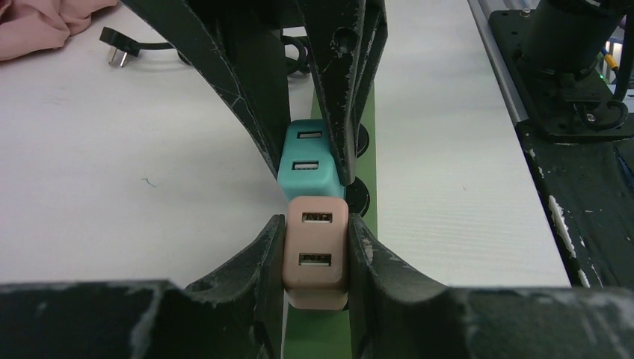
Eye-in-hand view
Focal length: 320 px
Q: Point (123, 269) — depth? Tell me briefly.
A: Seen from the camera, point (123, 269) lies at a depth of 8.9 in.
Q: Estimate the camera's range to point (284, 245). Tell me briefly.
A: The distance from the camera to point (284, 245) is 4.8 in.
Q: What's the distance between point (123, 269) and point (436, 241)? Tell me briefly.
A: The estimated distance from point (436, 241) to point (123, 269) is 8.6 in.
Q: Which is closer: point (139, 148), point (537, 204)? Tell me briefly.
A: Of point (139, 148) and point (537, 204), nearest the camera position is point (537, 204).
Q: distance from camera to point (551, 122)? Tell me briefly.
A: The depth of point (551, 122) is 10.3 in.
Q: Calculate the distance from point (551, 122) to point (568, 156). Tell me briefly.
A: The straight-line distance between point (551, 122) and point (568, 156) is 1.2 in.
Q: 5.9 in — is point (436, 241) closer than that to the camera? (yes/no)
A: No
Q: what's the real distance point (284, 245) to point (139, 148)
Tell me briefly.
A: Taking depth into account, point (284, 245) and point (139, 148) are 9.3 in apart.
